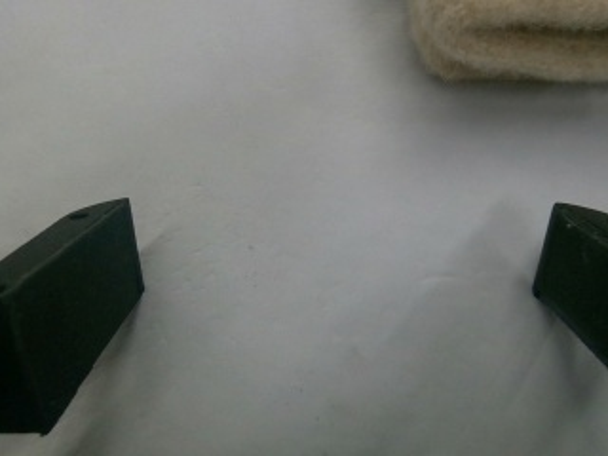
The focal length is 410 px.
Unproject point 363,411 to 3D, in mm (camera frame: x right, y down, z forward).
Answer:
(13, 39, 87)

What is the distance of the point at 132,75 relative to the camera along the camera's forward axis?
0.404 feet

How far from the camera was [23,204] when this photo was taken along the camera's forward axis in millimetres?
106

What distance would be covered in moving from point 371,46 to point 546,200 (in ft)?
0.23

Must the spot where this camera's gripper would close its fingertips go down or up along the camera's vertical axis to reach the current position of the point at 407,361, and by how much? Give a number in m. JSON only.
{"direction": "down", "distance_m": 0.028}

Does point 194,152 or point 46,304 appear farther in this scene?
point 194,152

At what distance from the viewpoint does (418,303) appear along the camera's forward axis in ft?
0.32

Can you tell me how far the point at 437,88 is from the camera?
0.405 ft

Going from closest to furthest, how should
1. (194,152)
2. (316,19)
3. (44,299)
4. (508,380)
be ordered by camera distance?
(44,299), (508,380), (194,152), (316,19)

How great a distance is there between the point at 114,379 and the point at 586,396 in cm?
10.3

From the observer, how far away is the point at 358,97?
12.1cm

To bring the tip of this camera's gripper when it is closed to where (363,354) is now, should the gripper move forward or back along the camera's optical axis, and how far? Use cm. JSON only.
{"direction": "back", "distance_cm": 2.0}

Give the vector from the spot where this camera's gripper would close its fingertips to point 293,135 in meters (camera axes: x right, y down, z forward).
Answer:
(-0.015, -0.028, 0.004)

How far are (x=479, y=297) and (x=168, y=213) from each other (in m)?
0.08

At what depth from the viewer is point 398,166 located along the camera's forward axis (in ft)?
0.37

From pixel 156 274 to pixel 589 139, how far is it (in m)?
0.12

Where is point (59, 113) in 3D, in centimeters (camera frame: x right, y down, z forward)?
(-6.9, -3.3, 11.7)

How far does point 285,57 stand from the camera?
127 mm

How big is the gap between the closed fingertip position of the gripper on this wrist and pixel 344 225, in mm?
7

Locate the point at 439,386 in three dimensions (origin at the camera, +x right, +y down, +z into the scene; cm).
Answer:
(3.0, 3.5, 8.9)

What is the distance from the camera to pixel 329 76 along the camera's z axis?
0.407 feet

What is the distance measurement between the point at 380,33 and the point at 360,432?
116 millimetres

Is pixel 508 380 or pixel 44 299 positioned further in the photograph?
pixel 508 380

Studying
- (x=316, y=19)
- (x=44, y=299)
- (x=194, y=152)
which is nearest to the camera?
(x=44, y=299)

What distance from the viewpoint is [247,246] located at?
0.10 meters

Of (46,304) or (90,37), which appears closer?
(46,304)
